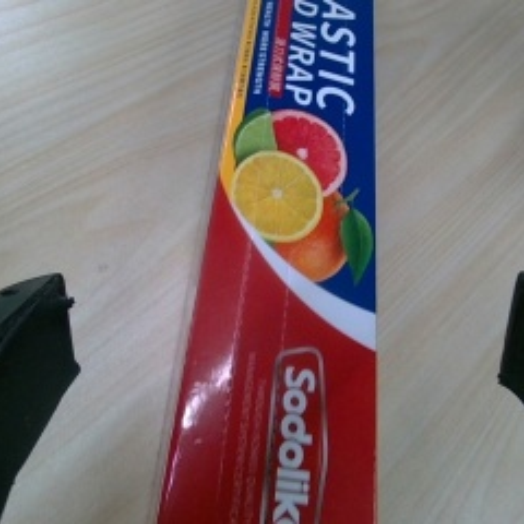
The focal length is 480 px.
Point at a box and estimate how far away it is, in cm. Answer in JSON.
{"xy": [269, 459], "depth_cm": 11.3}
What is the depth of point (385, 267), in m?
0.20
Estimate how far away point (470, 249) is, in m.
0.22
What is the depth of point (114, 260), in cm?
18.2
